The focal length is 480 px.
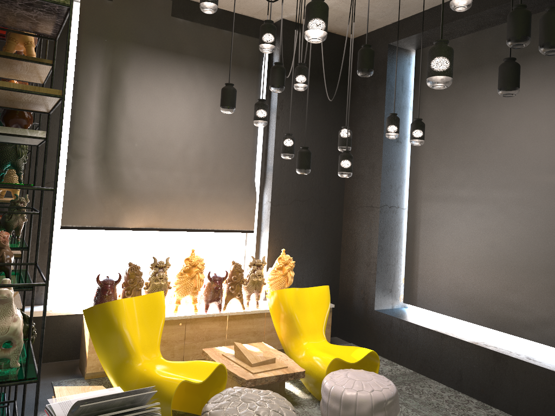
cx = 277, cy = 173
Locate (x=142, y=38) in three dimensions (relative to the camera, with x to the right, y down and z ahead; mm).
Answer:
(-1455, -1460, 5179)

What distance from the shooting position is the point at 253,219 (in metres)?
5.86

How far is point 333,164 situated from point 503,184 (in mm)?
2095

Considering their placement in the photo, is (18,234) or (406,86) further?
(406,86)

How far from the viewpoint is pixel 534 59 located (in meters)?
4.65

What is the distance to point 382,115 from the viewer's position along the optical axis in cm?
581

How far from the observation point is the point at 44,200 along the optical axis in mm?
4685

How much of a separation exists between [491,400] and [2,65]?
456 centimetres

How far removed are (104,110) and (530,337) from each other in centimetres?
473

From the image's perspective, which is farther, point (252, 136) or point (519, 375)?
point (252, 136)

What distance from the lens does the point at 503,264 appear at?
476 cm

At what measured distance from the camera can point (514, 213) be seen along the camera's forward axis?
185 inches

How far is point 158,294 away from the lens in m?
4.04

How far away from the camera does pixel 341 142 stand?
4370mm

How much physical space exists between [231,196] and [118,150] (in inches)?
55.4

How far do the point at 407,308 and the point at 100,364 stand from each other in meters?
3.53

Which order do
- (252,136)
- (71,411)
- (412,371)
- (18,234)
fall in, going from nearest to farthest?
1. (71,411)
2. (18,234)
3. (412,371)
4. (252,136)

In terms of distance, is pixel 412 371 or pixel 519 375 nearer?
pixel 519 375

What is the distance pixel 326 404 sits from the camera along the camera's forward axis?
3.62 metres

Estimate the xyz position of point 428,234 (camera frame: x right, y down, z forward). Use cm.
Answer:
(176, 72, 560)

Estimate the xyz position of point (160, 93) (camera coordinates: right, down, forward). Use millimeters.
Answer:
(-1288, -875, 5287)

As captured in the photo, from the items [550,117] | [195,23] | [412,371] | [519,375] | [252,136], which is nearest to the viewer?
[519,375]

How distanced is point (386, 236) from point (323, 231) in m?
0.80
